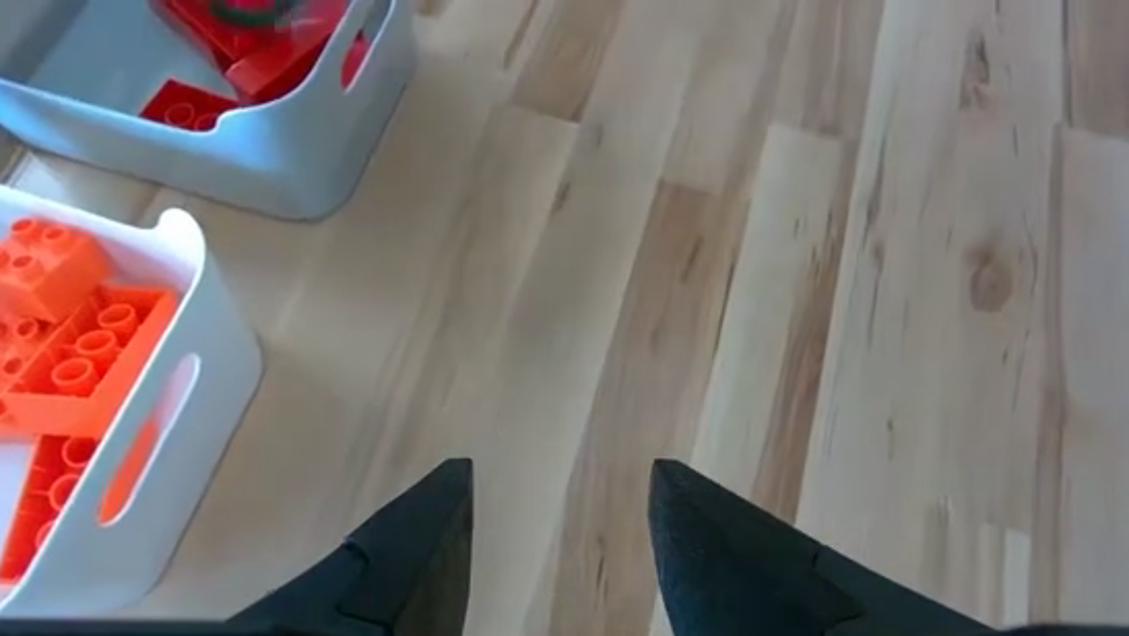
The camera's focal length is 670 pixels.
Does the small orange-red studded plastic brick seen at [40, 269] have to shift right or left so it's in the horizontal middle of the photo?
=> right
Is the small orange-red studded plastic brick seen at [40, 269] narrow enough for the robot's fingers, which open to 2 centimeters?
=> no
